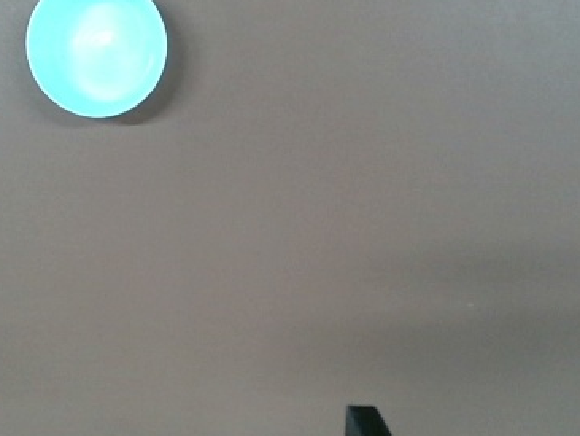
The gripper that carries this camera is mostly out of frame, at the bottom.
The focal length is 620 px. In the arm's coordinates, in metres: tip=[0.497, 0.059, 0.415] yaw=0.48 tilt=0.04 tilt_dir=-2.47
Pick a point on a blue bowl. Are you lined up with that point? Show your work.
Blue bowl: pixel (96, 29)
Where the gripper would land: (213, 204)
Offset right in the picture ≈ -0.103 m
Offset up in the picture ≈ 0.160 m
Picture right, in the arm's axes = (cos(yaw), sin(yaw)) = (cos(0.48), sin(0.48)) = (0.887, 0.462)
Picture up, in the arm's axes = (-sin(yaw), cos(yaw)) = (-0.462, 0.887)
Move = offset right × picture right + offset up × picture up = -0.103 × (0.887, 0.462) + 0.160 × (-0.462, 0.887) = (-0.165, 0.094) m
Target = tip + move = (0.497, 0.059) + (-0.165, 0.094) = (0.332, 0.153) m
Distance to move = √((-0.165)² + 0.094²) = 0.190 m
Lined up (within 0.02 m)? 0.190 ≥ 0.02, so no
